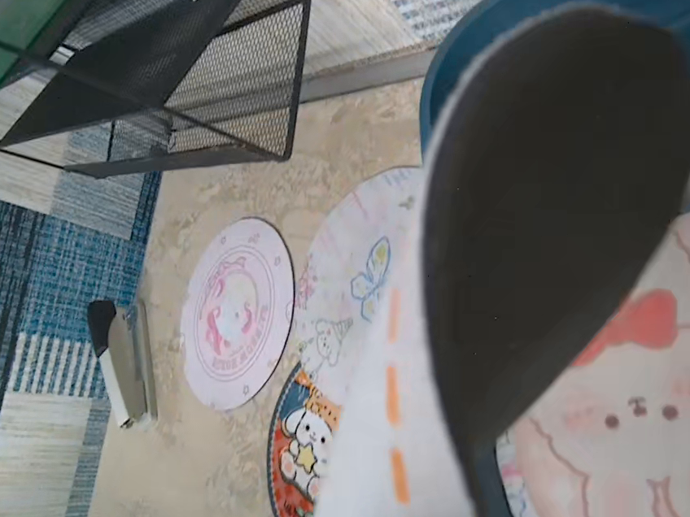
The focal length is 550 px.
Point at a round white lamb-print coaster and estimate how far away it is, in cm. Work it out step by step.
Pixel: (238, 312)
Edge pixels: (214, 407), (261, 220)
Size in the image = sqrt((261 - 214)**2 + (407 - 220)**2) = 193 px
True size ~ 18.0 cm
Distance = focal length * true size / size in the image = 550 * 18.0 / 193 = 51.3 cm
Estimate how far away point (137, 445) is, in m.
0.637
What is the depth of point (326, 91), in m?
0.521
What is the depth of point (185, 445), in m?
0.569
